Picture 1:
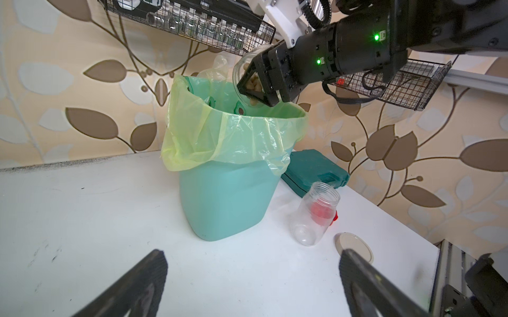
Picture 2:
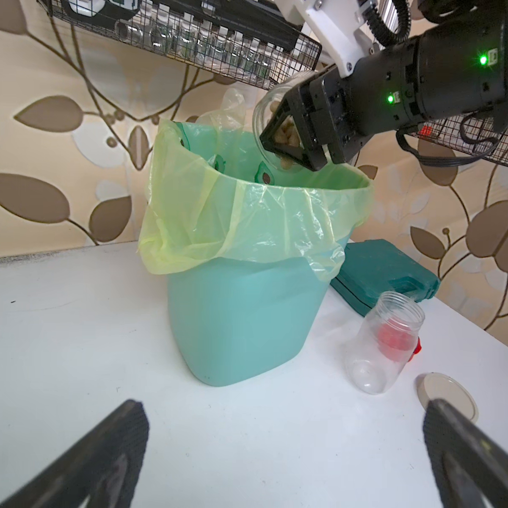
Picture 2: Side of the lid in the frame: right.
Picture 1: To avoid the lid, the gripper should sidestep left.
